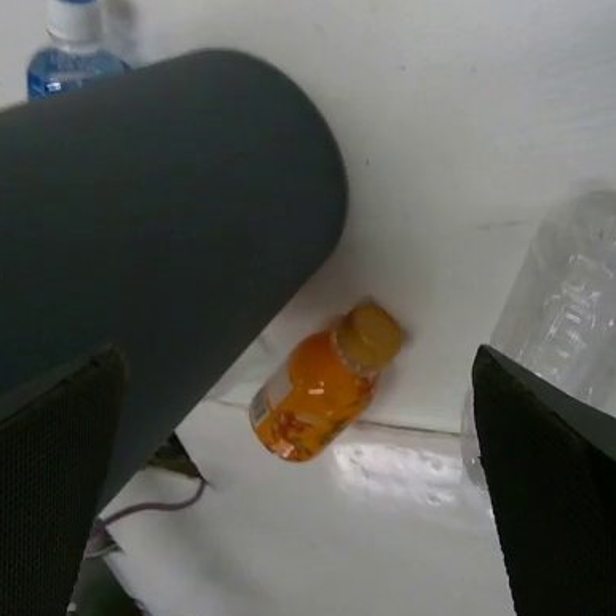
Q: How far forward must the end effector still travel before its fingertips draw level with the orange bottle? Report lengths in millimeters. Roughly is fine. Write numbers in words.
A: one hundred twenty millimetres
